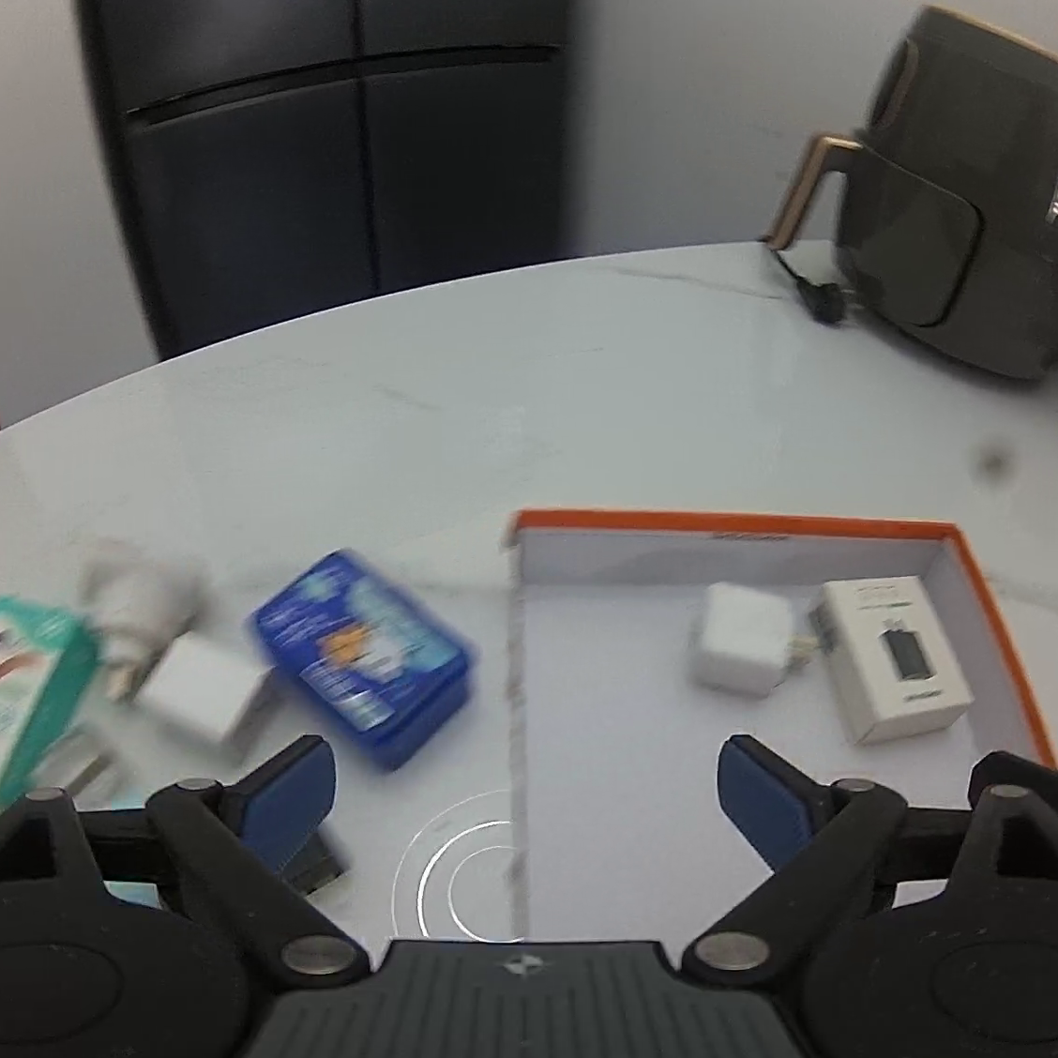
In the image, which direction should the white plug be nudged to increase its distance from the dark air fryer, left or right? left
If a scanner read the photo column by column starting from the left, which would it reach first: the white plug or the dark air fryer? the white plug
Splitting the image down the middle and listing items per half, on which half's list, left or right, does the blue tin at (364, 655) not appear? right
